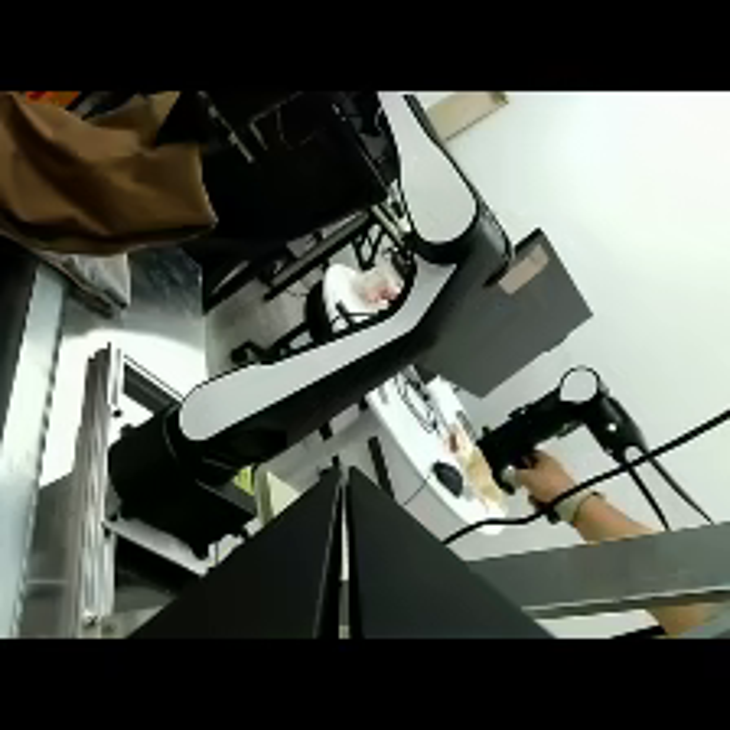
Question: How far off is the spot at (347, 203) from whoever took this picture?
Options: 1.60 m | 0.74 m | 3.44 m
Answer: 1.60 m

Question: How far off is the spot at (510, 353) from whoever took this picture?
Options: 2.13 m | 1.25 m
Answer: 2.13 m

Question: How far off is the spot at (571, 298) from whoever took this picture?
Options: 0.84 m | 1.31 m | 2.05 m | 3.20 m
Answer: 2.05 m

